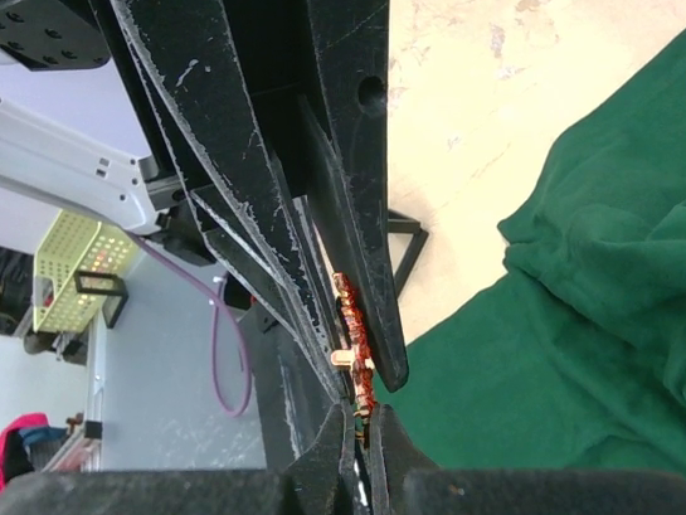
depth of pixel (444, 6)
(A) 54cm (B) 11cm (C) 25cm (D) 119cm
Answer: (A)
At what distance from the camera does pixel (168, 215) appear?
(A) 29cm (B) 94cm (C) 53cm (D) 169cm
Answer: (C)
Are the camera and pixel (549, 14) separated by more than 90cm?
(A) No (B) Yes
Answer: (A)
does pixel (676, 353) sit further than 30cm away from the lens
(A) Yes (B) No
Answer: (B)
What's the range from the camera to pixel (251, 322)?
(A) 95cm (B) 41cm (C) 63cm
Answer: (C)
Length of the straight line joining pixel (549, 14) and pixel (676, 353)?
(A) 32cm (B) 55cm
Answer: (A)
